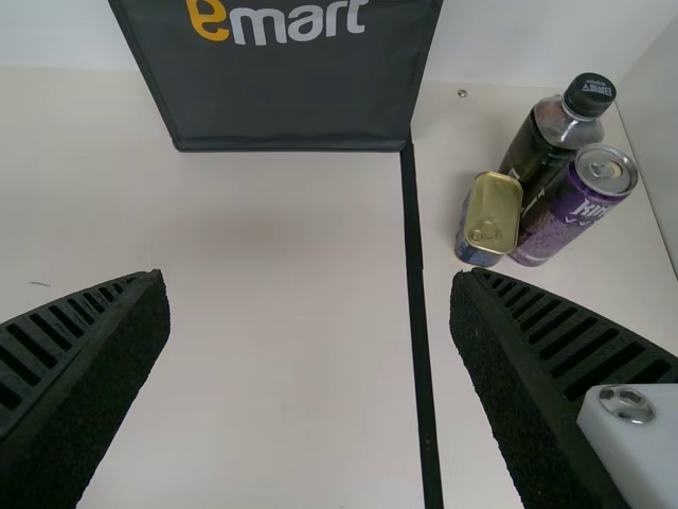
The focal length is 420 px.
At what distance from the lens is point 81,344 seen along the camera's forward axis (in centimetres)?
8.0

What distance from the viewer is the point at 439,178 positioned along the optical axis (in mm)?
526

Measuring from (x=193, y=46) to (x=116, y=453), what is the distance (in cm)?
37.7

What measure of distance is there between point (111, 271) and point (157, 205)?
0.093 m

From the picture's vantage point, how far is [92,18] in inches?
20.14

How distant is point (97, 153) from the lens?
0.518 meters

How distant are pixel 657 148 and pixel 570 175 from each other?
271 mm

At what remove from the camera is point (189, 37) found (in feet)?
1.187

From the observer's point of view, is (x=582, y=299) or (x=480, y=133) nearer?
(x=582, y=299)

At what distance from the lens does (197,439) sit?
1.269ft

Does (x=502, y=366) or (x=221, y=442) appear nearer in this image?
(x=502, y=366)

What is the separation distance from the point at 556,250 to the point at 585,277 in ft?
0.238

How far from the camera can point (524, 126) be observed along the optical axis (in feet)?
1.447

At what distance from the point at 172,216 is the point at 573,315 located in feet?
1.550

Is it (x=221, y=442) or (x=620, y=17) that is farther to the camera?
(x=620, y=17)

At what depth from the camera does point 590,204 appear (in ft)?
1.168

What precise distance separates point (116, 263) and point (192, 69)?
224mm

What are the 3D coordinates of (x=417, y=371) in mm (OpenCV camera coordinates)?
(79, 120, 423)

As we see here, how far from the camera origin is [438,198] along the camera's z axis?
51.2 cm

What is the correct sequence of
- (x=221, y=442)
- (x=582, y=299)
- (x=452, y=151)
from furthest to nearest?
(x=452, y=151)
(x=582, y=299)
(x=221, y=442)

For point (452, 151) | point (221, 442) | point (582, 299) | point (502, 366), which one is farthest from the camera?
point (452, 151)

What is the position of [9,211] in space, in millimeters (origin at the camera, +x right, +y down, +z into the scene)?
(-384, -49, 478)

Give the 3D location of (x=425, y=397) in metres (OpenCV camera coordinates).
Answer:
(0.085, 0.142, 0.413)
